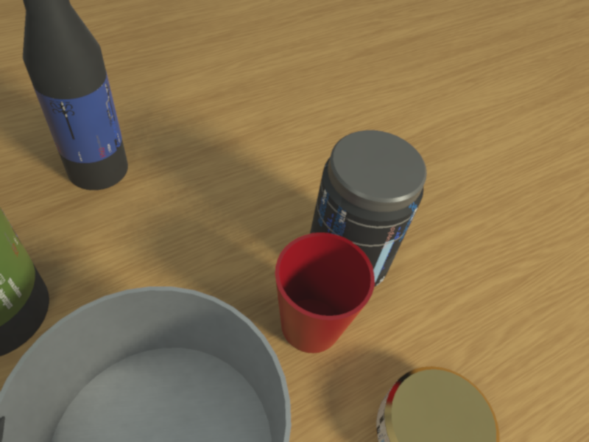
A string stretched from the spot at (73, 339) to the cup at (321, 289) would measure 19.9 centimetres.
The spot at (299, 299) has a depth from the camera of 45.1 centimetres.
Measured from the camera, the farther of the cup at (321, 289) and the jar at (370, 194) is the cup.
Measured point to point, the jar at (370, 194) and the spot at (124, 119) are 33.4 centimetres apart.
